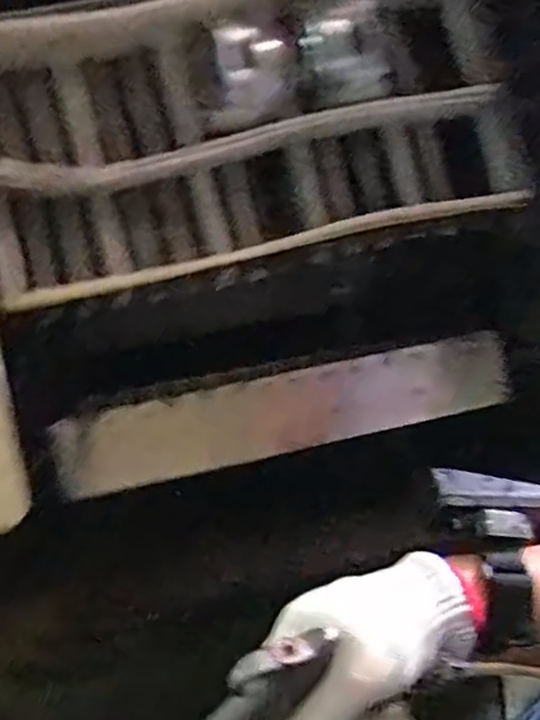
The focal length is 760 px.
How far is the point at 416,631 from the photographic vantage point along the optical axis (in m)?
0.384

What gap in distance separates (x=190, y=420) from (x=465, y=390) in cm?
25.3

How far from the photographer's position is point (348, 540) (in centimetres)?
73.5

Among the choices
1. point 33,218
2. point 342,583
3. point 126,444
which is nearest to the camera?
point 342,583

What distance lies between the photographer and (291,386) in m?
0.689

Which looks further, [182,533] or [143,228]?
[182,533]

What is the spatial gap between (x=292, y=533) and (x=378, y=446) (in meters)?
0.118

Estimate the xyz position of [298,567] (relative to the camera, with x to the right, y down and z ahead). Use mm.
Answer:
(28, 201, 732)

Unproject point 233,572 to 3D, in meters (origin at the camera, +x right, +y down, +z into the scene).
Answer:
(-0.035, 0.203, 0.720)

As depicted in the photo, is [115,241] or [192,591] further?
[192,591]

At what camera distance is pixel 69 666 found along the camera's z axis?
0.687 meters

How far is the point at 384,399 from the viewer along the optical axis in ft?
2.291

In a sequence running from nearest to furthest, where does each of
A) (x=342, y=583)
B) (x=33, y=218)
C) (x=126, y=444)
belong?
(x=342, y=583) → (x=33, y=218) → (x=126, y=444)

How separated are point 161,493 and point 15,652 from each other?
0.631 ft

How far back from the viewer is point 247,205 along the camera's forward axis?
0.639 m

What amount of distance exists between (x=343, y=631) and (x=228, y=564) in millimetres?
347

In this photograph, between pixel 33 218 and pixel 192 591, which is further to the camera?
pixel 192 591

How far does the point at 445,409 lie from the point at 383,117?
10.60 inches

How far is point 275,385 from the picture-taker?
0.688 meters

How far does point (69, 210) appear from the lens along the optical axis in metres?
0.590

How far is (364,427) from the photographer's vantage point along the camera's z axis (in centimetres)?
70.1

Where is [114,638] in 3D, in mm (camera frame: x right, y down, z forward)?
(-145, 260, 699)

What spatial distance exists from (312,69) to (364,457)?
0.343 m
